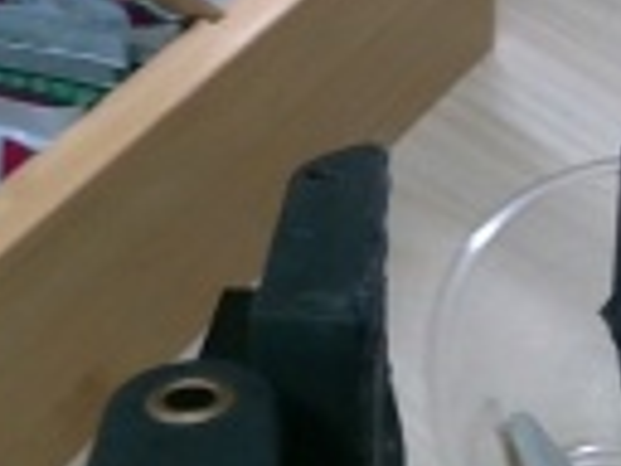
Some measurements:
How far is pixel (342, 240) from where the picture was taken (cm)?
8.6
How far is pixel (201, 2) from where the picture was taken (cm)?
21.1
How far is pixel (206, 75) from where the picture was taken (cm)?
20.3
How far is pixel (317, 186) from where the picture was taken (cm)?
9.5
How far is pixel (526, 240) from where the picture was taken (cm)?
16.6
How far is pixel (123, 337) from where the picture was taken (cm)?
23.3
